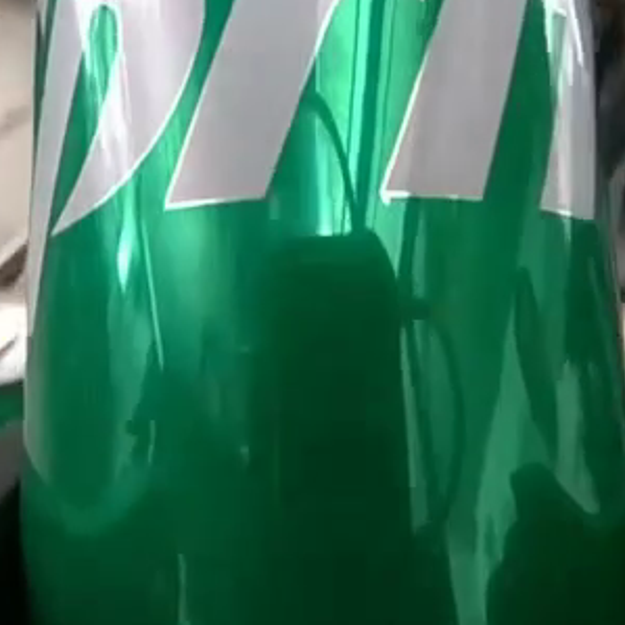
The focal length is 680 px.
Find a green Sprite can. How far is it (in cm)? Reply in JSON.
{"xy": [331, 481], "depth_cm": 5.7}
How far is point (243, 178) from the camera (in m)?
0.062
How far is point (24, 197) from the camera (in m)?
2.630
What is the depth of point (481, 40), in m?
0.065
